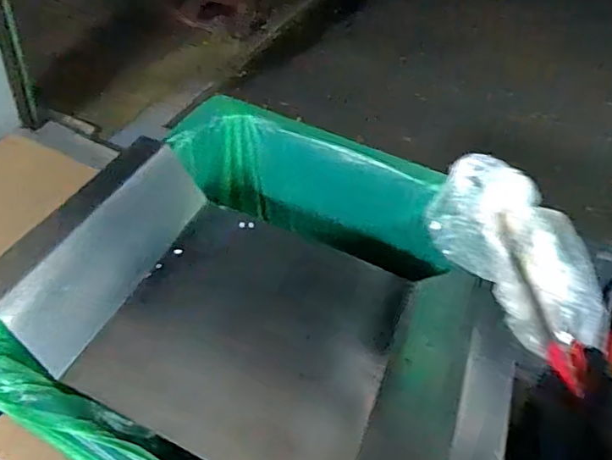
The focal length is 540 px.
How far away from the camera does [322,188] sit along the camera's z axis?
3.393 feet

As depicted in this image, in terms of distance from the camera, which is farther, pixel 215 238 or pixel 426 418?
pixel 215 238

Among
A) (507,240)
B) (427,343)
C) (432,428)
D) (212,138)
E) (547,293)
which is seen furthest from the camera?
(212,138)

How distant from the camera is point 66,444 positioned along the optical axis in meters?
0.530

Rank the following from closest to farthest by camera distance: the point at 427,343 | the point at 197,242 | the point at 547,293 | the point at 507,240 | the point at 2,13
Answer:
the point at 547,293
the point at 507,240
the point at 427,343
the point at 197,242
the point at 2,13

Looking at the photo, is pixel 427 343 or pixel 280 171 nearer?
pixel 427 343

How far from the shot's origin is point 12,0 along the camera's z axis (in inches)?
74.76

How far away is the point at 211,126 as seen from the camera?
93.9 centimetres

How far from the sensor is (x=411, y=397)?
702mm

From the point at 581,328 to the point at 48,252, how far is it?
62.4cm

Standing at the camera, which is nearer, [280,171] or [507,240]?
[507,240]

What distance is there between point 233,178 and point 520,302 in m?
0.609

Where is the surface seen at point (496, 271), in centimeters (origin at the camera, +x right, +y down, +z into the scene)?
(19.9, 4.0, 59.7)

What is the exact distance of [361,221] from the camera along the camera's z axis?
1.040 metres

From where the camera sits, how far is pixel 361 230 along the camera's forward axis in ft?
3.448

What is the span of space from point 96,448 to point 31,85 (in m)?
2.294

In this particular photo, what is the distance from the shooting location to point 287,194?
104.0 centimetres

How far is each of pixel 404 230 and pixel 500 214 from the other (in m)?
0.404

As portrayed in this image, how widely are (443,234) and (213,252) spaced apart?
357mm

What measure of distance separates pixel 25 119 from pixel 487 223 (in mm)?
2482

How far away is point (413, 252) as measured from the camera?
3.347 ft

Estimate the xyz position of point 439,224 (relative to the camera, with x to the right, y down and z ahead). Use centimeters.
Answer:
(15.3, -1.0, 64.5)

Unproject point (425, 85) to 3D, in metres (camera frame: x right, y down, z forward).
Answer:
(0.525, -0.648, 2.382)
